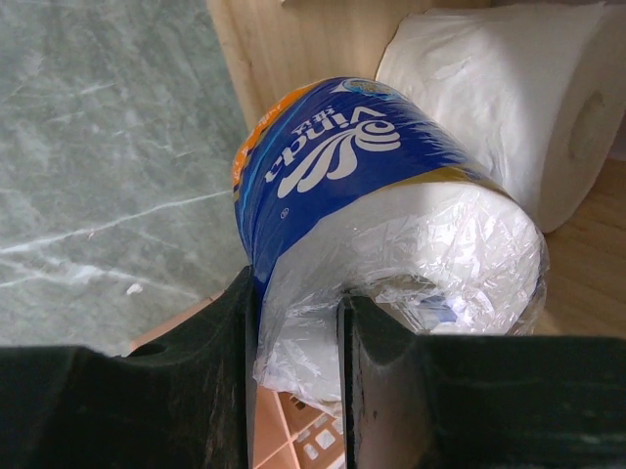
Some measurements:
Input: How far is the surface at 236,359 from where the picture was taken? Use a full sentence.
Output: Relative to the camera, the surface at 236,359 sits at a depth of 9 cm.
Input: Determine whether the surface at 284,146 is positioned farther from the camera than the surface at 359,75. (Y/N)
Output: N
Input: What's the camera's distance to the surface at 111,239? Use a full sentence.
Output: The surface at 111,239 has a depth from the camera of 23 cm.
Input: Which one's further back, the surface at 16,176 or the surface at 91,282? Use a full sentence.
Output: Comparing the surface at 16,176 with the surface at 91,282, the object at greater depth is the surface at 91,282.
Input: Estimate the camera's range to the surface at 546,47. Use a full sentence.
Output: The range from the camera to the surface at 546,47 is 18 cm.
Input: How far is the surface at 284,146 from the surface at 546,47? Use a full sentence.
Output: The surface at 284,146 and the surface at 546,47 sit about 13 cm from each other.
Input: What is the Euclidean distance between the surface at 236,359 and the surface at 16,176? Use a full sentence.
Output: The surface at 236,359 and the surface at 16,176 are 18 cm apart.
